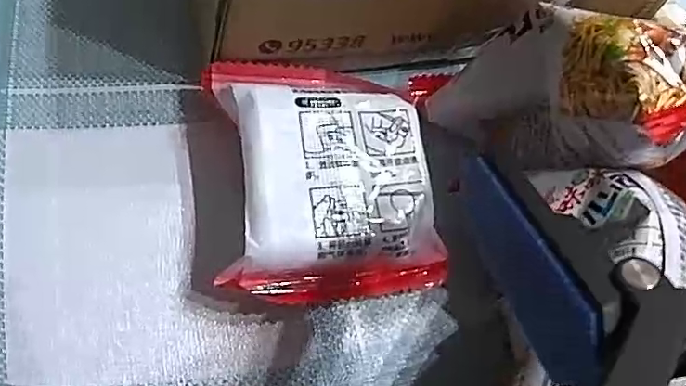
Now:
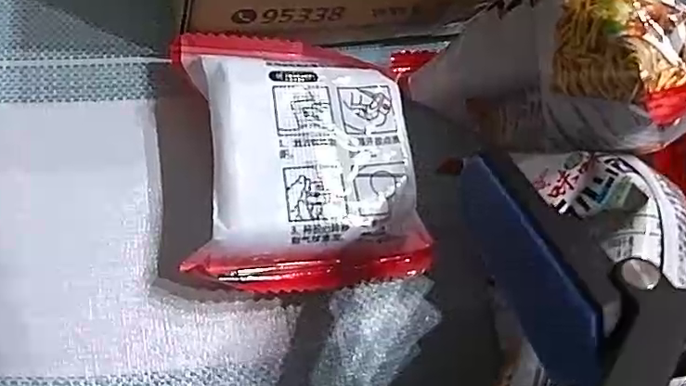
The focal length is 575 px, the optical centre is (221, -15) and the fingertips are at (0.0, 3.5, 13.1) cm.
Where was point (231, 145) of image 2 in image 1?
[260, 167]
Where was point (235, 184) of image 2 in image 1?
[264, 203]
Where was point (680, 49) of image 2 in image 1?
[680, 71]
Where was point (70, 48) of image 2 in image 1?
[104, 76]
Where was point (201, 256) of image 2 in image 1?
[234, 271]
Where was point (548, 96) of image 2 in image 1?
[556, 117]
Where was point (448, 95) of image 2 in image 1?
[463, 116]
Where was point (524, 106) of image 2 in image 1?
[534, 126]
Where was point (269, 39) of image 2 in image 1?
[294, 67]
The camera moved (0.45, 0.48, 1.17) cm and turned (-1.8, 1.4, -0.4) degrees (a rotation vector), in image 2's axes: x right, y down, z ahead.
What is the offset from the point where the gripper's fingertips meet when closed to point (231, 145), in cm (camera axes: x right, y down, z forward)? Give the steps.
In image 1: (260, 167)
Lens distortion: too large to triangulate
Estimated depth: about 15.9 cm
Right of the camera: about 0.3 cm
Down from the camera: about 4.6 cm
Offset = (right, down, depth) - fingertips = (0.3, 4.6, 15.9) - (0.0, 3.5, 13.1) = (0.3, 1.1, 2.8) cm
If I closed now, would that point be between the fingertips? no
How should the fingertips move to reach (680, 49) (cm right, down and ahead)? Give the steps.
In image 1: (680, 71)
Lens distortion: too large to triangulate
Estimated depth: about 11.1 cm
Right of the camera: about 11.7 cm
Down from the camera: about 1.6 cm
Offset = (right, down, depth) - fingertips = (11.7, 1.6, 11.1) - (0.0, 3.5, 13.1) = (11.7, -1.9, -2.0) cm
If I closed now, would that point be between the fingertips? no
